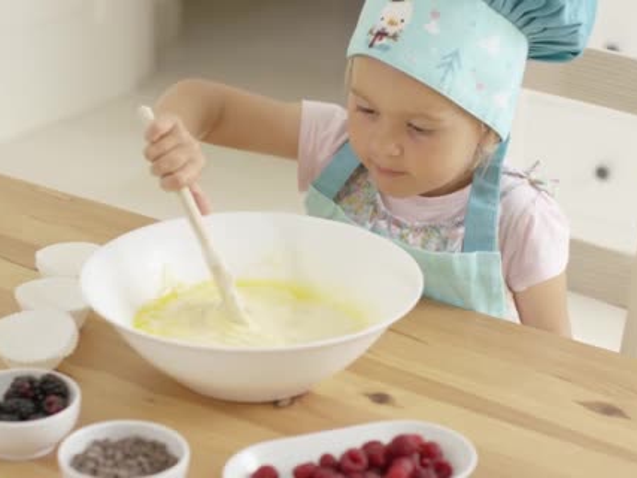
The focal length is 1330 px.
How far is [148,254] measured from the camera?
50.5 inches

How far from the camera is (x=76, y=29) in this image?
3.63 m

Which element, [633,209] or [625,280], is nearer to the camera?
[625,280]

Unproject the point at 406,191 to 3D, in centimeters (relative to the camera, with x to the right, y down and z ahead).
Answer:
(10, -5, 148)

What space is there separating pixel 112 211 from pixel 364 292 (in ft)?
1.22

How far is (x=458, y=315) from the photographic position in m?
1.33

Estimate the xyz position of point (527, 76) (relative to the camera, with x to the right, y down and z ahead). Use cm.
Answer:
(25, -19, 157)

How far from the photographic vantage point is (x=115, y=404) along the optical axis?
1140 mm

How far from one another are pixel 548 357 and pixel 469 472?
0.27 m

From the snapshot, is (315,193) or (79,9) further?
(79,9)

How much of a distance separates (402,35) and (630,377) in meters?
0.42

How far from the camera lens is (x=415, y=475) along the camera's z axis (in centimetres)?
101

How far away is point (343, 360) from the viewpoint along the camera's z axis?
112 centimetres

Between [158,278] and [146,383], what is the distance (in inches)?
5.5

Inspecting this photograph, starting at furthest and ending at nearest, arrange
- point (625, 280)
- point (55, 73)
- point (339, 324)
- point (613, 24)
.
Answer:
point (55, 73), point (613, 24), point (625, 280), point (339, 324)

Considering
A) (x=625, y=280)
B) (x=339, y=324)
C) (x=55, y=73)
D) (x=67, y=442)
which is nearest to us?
(x=67, y=442)

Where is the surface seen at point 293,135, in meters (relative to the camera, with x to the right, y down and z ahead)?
(-0.03, -0.13, 1.67)

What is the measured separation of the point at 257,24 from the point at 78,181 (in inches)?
56.4

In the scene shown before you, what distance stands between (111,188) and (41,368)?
6.89 ft

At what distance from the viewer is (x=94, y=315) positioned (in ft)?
4.24

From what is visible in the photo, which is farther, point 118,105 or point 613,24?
point 118,105

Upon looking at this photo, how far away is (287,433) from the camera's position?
1.11 metres

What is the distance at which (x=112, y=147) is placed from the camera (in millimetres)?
3495
